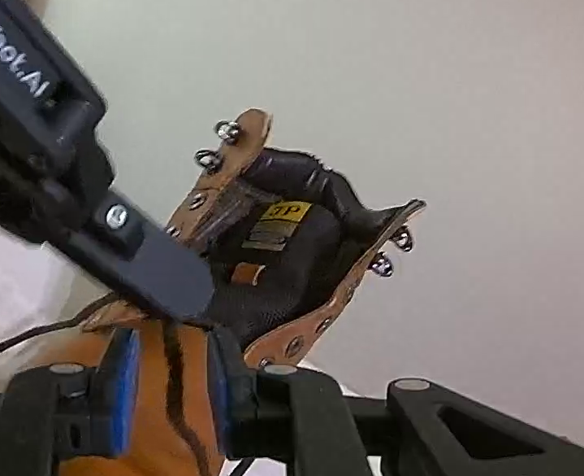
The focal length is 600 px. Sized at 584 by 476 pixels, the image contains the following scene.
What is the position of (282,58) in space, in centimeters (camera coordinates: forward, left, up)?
(170.2, 1.9, 51.5)

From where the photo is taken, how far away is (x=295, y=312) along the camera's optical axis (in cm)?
29.1

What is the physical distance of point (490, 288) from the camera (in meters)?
1.71

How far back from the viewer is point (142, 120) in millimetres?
1830

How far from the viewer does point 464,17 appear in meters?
1.57

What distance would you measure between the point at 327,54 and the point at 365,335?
83.1 cm

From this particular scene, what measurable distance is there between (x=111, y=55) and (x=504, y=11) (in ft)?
3.96

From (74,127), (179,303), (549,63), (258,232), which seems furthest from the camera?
(549,63)

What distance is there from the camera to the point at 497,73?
1.59m

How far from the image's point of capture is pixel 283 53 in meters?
1.70

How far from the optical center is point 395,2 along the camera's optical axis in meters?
1.60

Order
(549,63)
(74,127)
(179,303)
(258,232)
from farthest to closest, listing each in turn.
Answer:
1. (549,63)
2. (258,232)
3. (179,303)
4. (74,127)

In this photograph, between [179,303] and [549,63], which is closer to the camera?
[179,303]

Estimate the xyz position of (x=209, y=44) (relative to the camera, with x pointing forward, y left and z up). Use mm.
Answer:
(1735, 234, 576)

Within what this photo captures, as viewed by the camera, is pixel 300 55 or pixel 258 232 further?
pixel 300 55

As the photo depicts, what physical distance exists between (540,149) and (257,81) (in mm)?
842

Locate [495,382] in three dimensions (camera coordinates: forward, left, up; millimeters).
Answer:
(1759, -637, -437)

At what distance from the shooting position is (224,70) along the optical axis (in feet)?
5.73

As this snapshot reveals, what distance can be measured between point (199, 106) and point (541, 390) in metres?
1.37

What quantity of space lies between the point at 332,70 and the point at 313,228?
4.683 feet

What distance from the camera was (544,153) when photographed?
63.08 inches

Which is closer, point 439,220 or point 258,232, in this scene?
point 258,232

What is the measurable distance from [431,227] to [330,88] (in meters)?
0.49
